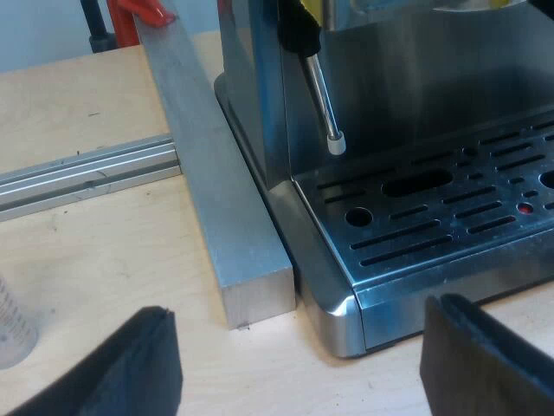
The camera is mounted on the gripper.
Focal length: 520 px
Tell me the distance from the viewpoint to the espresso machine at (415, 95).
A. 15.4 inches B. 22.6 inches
A
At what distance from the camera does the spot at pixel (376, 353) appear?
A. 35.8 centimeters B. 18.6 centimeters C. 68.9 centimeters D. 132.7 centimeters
A
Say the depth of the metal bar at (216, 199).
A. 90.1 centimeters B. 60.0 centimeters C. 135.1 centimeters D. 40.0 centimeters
D
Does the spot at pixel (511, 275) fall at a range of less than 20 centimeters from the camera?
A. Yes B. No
B
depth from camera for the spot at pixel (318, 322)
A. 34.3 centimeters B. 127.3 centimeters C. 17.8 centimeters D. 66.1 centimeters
A
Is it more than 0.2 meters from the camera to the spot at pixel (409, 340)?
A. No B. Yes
B
